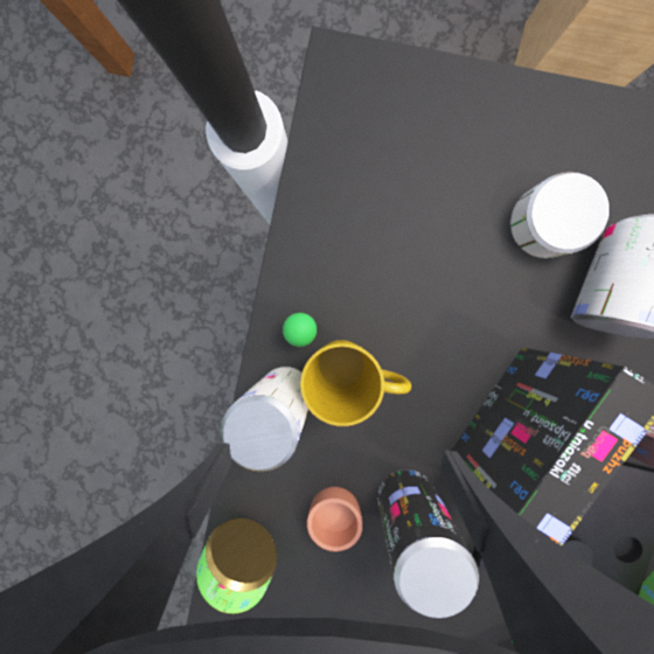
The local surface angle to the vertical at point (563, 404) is 0 deg.
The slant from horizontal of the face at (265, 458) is 0 deg.
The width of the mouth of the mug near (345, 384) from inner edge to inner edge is 0.070 m.
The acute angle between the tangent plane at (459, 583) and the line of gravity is 90 deg.
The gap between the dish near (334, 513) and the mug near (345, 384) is 0.128 m.
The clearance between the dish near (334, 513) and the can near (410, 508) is 0.024 m.
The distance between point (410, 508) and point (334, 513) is 0.119 m.
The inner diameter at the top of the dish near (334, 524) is 0.057 m.
